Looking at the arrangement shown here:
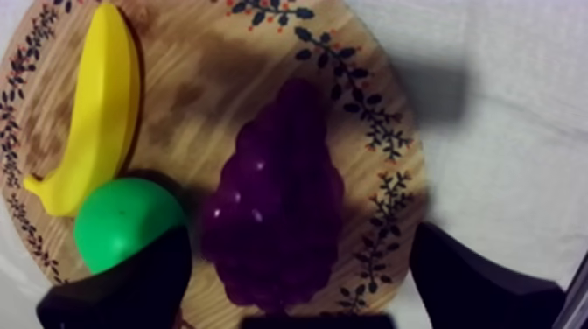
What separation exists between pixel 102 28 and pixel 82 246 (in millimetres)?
115

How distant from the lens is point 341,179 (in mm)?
170

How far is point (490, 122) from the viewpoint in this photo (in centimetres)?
16.9

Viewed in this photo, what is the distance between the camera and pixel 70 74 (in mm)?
178

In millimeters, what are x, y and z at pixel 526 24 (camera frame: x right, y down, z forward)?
(133, -81, 147)

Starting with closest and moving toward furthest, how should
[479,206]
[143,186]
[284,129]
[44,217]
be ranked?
[284,129], [143,186], [479,206], [44,217]

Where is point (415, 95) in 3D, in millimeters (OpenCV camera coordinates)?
(64, -38, 168)

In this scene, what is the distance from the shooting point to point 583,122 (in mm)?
160

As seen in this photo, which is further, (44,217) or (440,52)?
(44,217)

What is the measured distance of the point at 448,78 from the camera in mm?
163

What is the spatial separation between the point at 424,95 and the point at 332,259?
0.098m

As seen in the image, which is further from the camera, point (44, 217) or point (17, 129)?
point (44, 217)

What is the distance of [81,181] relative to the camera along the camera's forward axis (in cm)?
16.2

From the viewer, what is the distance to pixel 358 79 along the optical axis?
0.160 m

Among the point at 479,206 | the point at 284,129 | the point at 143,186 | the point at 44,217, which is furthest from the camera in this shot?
the point at 44,217

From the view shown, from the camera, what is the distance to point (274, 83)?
0.558ft

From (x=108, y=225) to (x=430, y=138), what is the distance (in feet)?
0.576

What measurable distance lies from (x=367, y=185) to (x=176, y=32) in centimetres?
13.3

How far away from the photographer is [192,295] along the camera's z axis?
0.230 metres

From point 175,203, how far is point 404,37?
150 millimetres

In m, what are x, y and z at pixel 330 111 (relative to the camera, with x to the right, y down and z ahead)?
(0.018, -0.028, 0.170)

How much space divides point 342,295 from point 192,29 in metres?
0.183

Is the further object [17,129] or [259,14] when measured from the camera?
[17,129]
